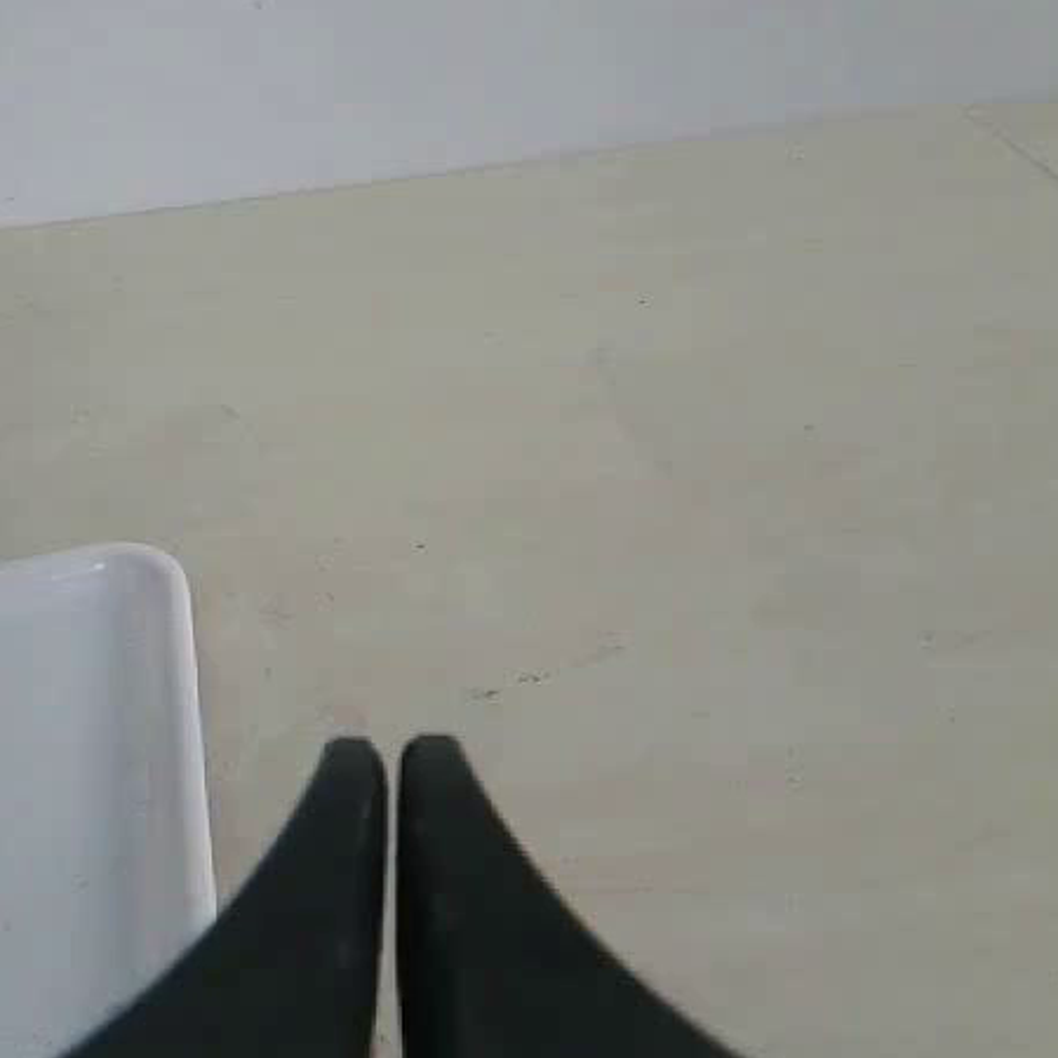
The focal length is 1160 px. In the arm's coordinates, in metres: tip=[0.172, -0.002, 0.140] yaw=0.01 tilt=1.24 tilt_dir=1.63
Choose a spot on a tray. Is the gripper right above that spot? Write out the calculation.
Tray: pixel (10, 765)
Where the gripper would land: below the picture
Offset right in the picture ~ -0.136 m
Offset up in the picture ~ 0.144 m
Picture right, in the arm's axes = (cos(yaw), sin(yaw)) = (cos(0.01), sin(0.01)) = (1.000, 0.010)
Picture up, in the arm's axes = (-sin(yaw), cos(yaw)) = (-0.010, 1.000)
Move = offset right * picture right + offset up * picture up = -0.136 * (1.000, 0.010) + 0.144 * (-0.010, 1.000) = (-0.137, 0.143) m
Target = tip + move = (0.172, -0.002) + (-0.137, 0.143) = (0.035, 0.141) m
Distance to move = sqrt((-0.137)**2 + 0.143**2) = 0.198 m
Lined up (within 0.02 m)? 0.198 >= 0.02, so no
